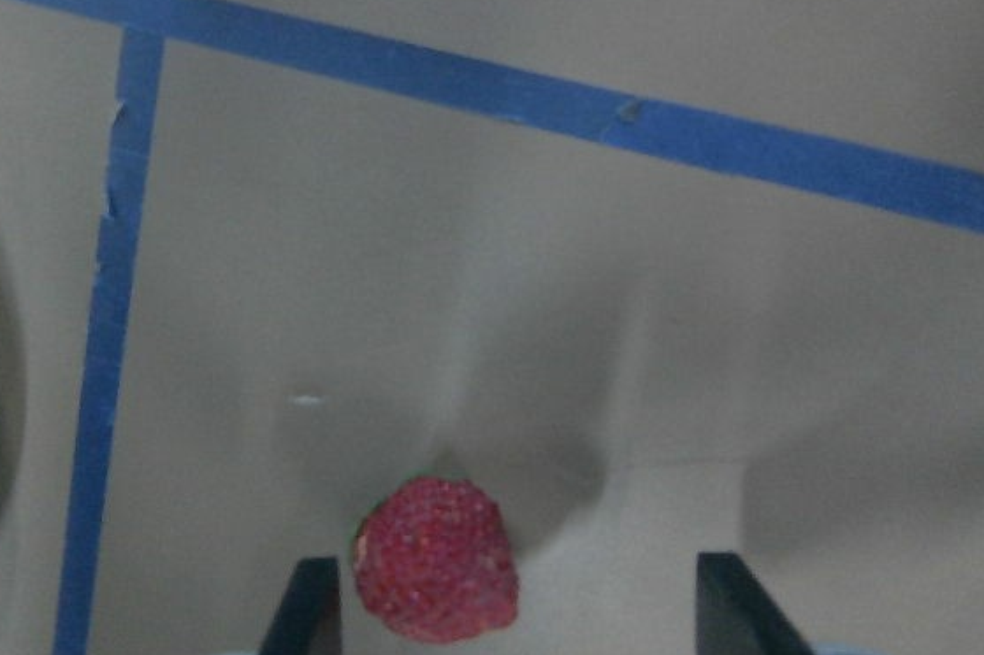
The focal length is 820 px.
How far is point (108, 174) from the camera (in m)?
0.178
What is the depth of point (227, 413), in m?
0.183
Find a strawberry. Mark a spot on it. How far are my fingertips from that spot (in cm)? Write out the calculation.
Where the fingertips would meet: pixel (515, 593), depth ≈ 16.0 cm
Strawberry: pixel (434, 564), depth ≈ 15.5 cm
Ahead = object depth − fingertip depth = 15.5 − 16.0 = -0.5 cm
Right of the fingertips ≈ -1.6 cm
Down from the fingertips ≈ -0.7 cm
Distance = √(ahead² + right² + down²) = √((-0.5)² + (-1.6)² + (-0.7)²) = 1.8 cm
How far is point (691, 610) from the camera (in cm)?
16.6
